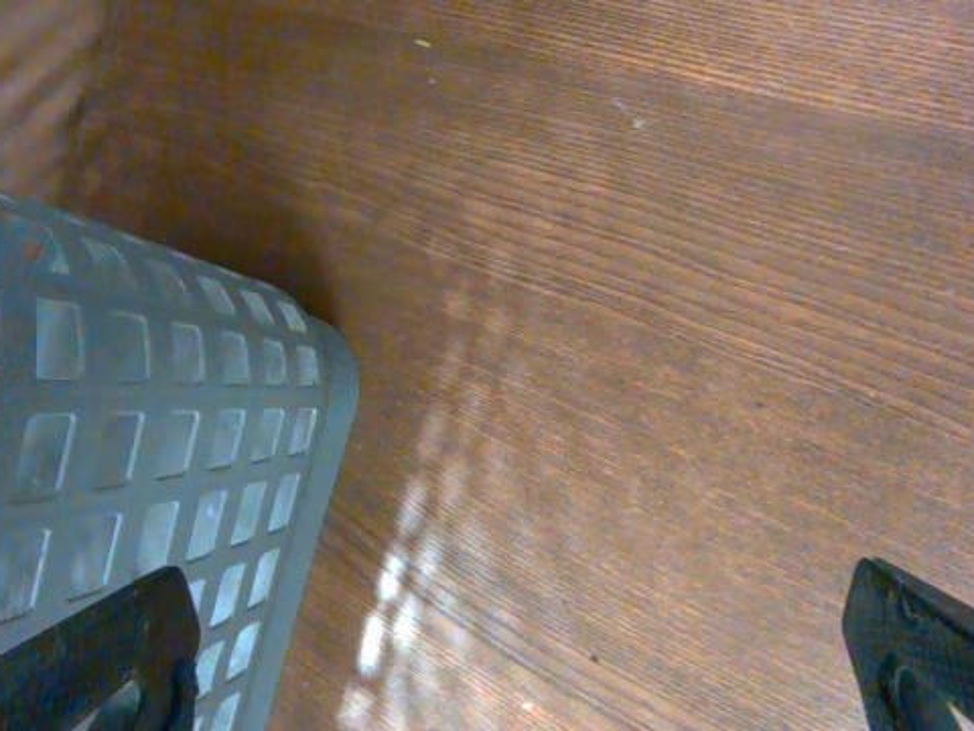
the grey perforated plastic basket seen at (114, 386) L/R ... Left
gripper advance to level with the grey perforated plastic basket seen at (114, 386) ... 4.1 inches
